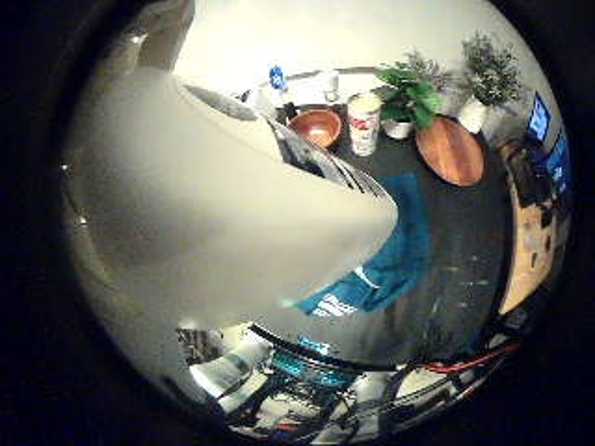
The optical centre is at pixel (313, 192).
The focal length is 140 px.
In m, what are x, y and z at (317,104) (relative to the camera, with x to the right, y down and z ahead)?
(-0.001, -0.393, 0.600)

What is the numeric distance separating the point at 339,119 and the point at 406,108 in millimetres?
190

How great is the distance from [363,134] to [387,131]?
0.13 meters

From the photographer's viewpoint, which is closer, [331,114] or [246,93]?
[331,114]

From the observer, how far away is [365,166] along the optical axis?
1.341ft

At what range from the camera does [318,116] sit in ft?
1.45

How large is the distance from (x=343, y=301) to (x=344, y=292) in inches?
1.05

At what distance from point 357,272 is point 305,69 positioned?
2.354 ft

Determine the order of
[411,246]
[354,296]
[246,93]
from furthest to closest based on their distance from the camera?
[246,93] → [411,246] → [354,296]

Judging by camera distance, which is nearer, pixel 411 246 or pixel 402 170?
pixel 411 246

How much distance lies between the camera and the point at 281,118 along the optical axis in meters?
0.61

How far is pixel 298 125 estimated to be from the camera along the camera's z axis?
0.46 meters

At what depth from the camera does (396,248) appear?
28.4 cm

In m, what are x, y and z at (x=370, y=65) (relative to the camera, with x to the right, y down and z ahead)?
(0.185, -0.420, 0.359)

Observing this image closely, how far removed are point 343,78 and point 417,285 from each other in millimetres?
727

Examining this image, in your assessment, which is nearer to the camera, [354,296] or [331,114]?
[354,296]

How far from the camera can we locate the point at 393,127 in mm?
364

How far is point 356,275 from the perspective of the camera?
0.25 metres

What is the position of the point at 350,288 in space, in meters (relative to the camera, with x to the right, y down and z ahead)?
(0.068, 0.208, 0.242)

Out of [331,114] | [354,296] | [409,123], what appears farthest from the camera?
[331,114]

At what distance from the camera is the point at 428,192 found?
32.5 cm

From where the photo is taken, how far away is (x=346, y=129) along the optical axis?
0.49 m

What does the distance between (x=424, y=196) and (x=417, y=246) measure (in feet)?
0.46
